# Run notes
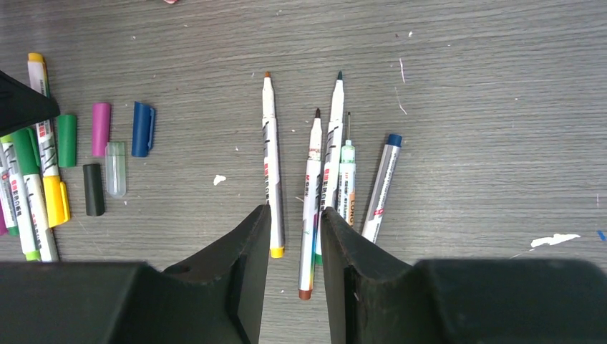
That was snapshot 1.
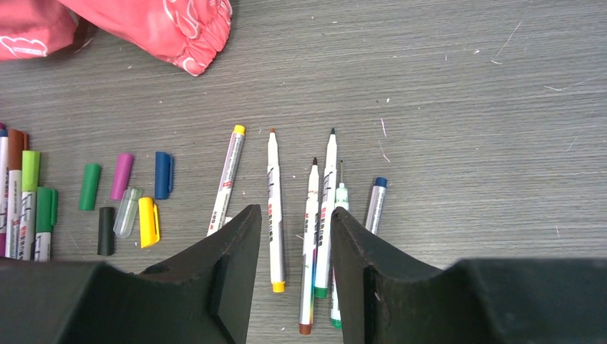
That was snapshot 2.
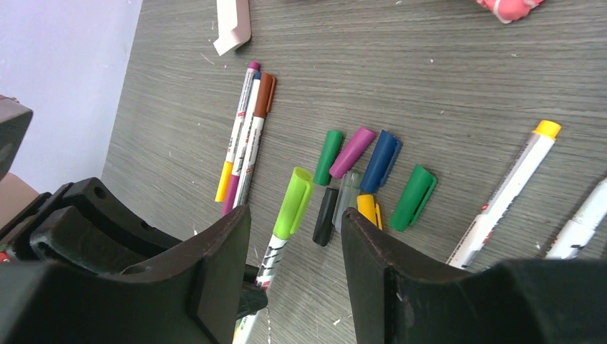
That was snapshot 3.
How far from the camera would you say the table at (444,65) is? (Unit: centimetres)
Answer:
It's 19.0 centimetres away.
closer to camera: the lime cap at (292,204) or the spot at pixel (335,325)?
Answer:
It's the lime cap at (292,204).
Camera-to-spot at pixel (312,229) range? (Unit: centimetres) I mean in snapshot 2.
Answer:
The depth is 24.0 centimetres.
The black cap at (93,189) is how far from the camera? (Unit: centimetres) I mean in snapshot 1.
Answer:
Its depth is about 24.2 centimetres.
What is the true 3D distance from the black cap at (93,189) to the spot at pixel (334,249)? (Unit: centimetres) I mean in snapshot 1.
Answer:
Just about 22.9 centimetres.
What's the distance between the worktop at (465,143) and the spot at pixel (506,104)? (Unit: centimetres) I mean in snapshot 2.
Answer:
Approximately 4.7 centimetres.
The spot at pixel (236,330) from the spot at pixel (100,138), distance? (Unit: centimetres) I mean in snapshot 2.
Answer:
They're about 27.1 centimetres apart.
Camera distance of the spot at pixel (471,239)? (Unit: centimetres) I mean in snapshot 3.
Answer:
16.3 centimetres or so.
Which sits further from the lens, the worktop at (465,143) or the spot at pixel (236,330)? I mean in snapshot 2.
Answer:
I'd go with the worktop at (465,143).
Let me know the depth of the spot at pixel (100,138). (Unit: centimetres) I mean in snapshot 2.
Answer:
28.9 centimetres or so.
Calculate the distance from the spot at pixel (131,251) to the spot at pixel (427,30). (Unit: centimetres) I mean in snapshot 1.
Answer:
Estimated: 27.6 centimetres.
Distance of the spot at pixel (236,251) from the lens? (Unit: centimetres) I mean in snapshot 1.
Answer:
The spot at pixel (236,251) sits about 8.8 centimetres away.
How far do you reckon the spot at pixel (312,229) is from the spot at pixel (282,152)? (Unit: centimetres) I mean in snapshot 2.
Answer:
Straight line: 7.0 centimetres.
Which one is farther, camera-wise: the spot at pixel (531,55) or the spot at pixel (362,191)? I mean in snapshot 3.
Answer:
The spot at pixel (362,191) is deeper.
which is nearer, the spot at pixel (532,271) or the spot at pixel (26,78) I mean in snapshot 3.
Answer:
The spot at pixel (532,271) is closer to the camera.
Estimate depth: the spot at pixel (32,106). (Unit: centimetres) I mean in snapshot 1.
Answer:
Around 23.2 centimetres.
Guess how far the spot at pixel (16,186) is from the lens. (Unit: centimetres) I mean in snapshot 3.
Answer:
Roughly 15.2 centimetres from the viewpoint.
